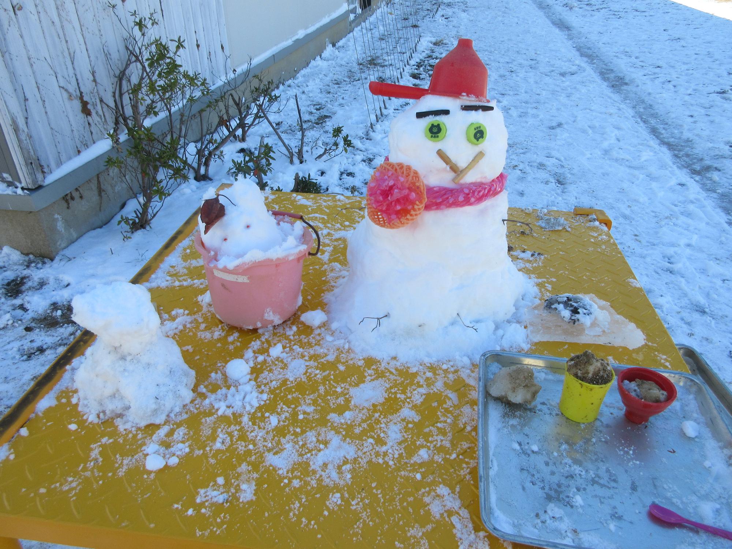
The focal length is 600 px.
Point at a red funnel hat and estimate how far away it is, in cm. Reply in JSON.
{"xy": [447, 77], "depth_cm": 76.3}
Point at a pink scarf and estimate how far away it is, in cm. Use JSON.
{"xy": [464, 194], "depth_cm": 76.8}
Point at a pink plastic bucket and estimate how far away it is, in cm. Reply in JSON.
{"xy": [257, 286], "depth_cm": 79.7}
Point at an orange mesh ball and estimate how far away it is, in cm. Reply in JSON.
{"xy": [394, 194], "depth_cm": 74.3}
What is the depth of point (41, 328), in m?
1.030
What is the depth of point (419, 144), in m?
0.766
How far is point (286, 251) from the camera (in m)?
0.774
